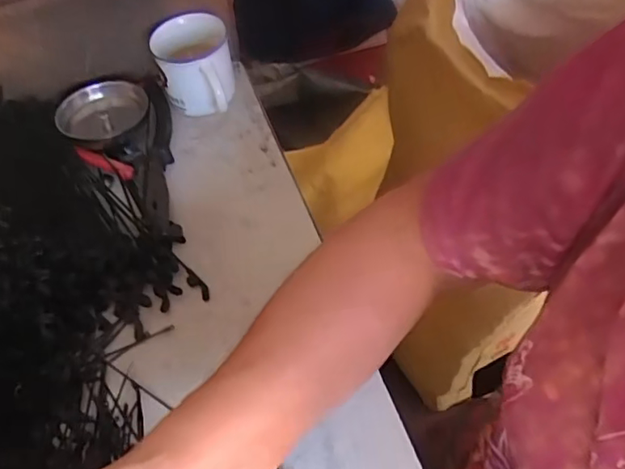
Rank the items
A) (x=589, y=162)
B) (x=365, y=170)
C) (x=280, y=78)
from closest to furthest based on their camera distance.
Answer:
1. (x=589, y=162)
2. (x=365, y=170)
3. (x=280, y=78)

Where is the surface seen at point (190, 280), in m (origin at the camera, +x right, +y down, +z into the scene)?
(-0.087, 0.032, 0.395)

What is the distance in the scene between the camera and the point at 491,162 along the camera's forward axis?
28.4cm

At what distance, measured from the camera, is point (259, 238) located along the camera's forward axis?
0.415 meters

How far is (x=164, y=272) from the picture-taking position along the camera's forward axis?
39.5 centimetres

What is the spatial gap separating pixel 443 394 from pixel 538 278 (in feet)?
2.487

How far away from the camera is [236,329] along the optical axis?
37.2 centimetres

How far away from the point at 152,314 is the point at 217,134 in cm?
17.7

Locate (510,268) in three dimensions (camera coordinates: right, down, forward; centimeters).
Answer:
(9.8, 1.7, 30.3)

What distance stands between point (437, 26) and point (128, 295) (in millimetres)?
565

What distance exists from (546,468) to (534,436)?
0.043ft

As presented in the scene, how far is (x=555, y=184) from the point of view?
10.19 inches

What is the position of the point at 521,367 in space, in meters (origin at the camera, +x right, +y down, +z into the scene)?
(0.093, 0.060, 0.271)

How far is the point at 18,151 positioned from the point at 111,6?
0.516 ft

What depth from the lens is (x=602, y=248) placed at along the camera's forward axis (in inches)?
9.33

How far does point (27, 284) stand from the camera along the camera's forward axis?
354mm

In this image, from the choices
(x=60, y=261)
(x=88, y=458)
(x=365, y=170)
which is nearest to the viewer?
(x=88, y=458)

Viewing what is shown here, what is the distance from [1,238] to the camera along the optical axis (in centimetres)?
36.8

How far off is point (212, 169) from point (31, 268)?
0.165 m

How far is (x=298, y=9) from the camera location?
93.0 centimetres

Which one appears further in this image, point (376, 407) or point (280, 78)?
point (280, 78)

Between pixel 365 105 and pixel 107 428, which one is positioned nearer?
pixel 107 428

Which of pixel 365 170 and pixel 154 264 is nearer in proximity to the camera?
pixel 154 264
